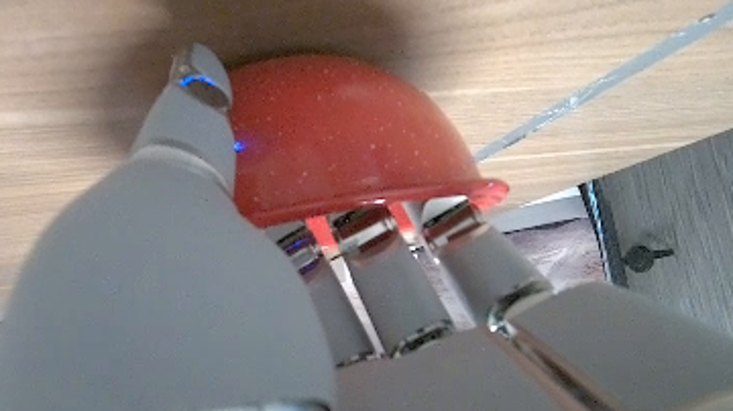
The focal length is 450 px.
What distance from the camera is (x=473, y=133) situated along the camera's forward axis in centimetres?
29.7

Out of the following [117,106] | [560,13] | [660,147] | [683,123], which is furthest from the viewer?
[660,147]

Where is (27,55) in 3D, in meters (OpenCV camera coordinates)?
(-0.104, -0.043, 0.127)

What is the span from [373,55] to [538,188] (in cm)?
39.2

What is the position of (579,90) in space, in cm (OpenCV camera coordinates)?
(10.6, -5.3, 27.0)

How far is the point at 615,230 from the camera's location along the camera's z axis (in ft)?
6.445

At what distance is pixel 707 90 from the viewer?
0.319 metres

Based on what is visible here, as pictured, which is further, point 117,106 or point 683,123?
point 683,123

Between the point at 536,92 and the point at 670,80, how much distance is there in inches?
3.14

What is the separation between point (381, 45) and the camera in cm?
17.7

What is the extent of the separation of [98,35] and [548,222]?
2.906 feet

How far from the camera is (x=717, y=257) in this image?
1662mm

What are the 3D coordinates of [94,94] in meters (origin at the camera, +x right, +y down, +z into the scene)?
(-0.101, -0.038, 0.155)

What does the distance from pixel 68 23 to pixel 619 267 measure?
209.6cm

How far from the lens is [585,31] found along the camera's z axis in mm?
207

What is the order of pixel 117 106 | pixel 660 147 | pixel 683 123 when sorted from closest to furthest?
pixel 117 106
pixel 683 123
pixel 660 147

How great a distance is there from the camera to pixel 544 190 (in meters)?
0.551

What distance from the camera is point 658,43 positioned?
0.768ft

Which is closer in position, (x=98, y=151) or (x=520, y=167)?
(x=98, y=151)

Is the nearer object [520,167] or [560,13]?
[560,13]

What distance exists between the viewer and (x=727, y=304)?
163.5cm

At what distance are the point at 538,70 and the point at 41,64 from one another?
204 mm

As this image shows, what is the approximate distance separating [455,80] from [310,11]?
93mm
